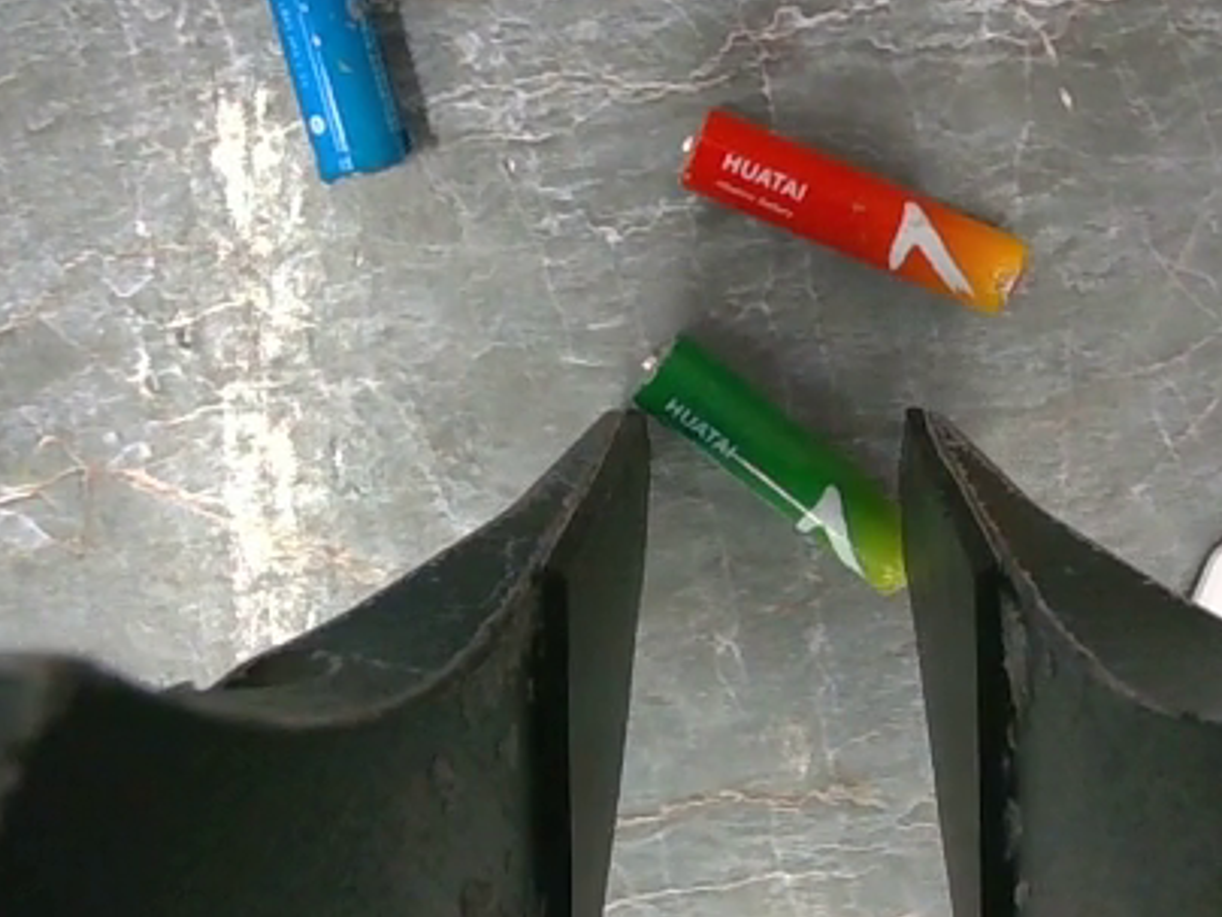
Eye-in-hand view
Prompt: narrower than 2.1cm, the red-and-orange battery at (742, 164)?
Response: Yes.

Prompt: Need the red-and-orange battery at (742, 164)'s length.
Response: 4.2cm.

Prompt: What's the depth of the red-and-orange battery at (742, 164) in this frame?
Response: 13.8cm.

